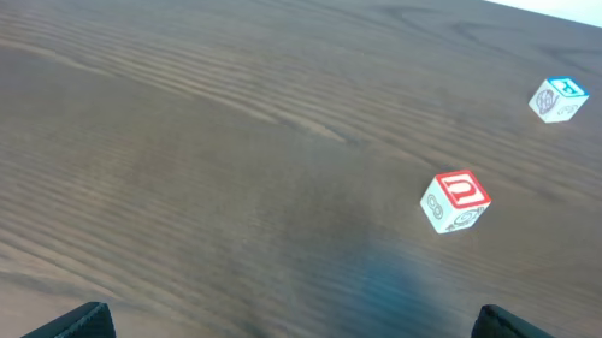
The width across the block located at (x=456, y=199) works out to 42 mm.
